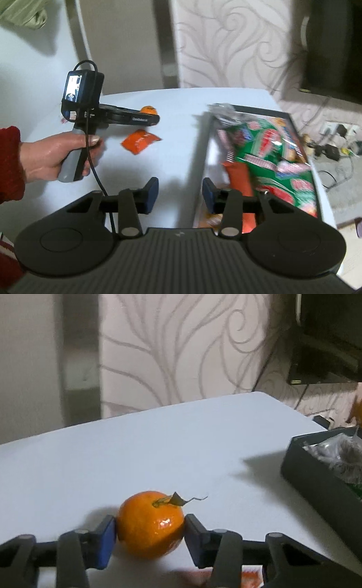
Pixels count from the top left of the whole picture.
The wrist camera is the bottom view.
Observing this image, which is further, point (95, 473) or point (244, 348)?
point (244, 348)

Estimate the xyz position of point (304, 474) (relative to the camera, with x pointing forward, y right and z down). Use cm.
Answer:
(22.4, 11.9, 3.0)

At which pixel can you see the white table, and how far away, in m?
(42, 470), 0.213 m

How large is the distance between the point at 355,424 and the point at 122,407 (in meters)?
1.354

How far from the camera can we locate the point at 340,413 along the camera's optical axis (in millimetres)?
1128

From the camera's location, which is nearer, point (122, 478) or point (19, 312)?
point (122, 478)

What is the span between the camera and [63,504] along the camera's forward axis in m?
0.184

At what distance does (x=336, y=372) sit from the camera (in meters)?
0.709

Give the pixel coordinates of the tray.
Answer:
(312, 481)

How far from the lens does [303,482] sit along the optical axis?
227 mm

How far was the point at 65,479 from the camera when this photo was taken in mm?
209

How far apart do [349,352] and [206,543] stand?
91.2 centimetres

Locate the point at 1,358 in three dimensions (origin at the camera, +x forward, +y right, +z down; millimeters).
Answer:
(255, -222, -111)

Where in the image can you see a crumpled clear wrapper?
(350, 453)

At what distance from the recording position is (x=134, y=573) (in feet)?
0.475

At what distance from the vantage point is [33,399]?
12.09 inches

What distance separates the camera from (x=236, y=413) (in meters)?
0.369

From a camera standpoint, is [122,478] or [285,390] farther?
[285,390]

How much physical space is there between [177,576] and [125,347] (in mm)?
367

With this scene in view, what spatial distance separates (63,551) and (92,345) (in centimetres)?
29.8

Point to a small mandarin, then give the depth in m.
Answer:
[149,523], 0.124 m
